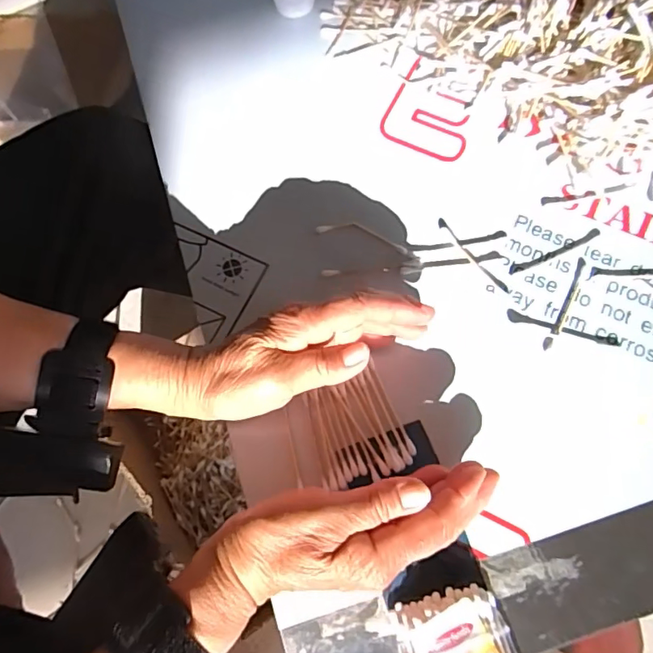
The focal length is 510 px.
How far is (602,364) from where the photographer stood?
344 mm

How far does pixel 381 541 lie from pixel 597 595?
0.153m

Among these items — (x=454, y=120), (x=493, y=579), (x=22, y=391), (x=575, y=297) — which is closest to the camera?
(x=22, y=391)

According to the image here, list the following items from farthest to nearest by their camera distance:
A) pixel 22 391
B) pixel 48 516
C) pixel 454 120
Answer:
pixel 48 516 > pixel 454 120 > pixel 22 391

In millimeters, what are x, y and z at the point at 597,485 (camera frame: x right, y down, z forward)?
(171, 100, 323)

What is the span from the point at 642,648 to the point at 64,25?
5.044ft

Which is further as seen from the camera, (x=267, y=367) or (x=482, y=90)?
(x=482, y=90)

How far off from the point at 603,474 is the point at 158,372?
0.281 meters

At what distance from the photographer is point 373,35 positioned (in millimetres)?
431

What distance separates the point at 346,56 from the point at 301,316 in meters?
0.264

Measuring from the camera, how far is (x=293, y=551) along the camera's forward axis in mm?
247

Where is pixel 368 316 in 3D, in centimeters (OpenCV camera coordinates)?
(2.4, -0.6, 30.0)

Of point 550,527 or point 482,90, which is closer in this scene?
point 550,527

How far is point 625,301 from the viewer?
356mm

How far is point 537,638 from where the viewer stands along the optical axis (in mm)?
297

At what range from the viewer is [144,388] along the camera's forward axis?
0.931 ft

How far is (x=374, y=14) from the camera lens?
0.434 m

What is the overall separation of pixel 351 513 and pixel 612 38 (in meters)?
0.374

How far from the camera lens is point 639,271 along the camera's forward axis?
362mm

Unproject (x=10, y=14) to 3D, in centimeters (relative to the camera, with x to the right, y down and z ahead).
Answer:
(-63.8, -63.0, 103.2)

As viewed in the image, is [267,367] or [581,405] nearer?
[267,367]

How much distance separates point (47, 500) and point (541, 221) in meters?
0.755

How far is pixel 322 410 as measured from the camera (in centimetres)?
34.0
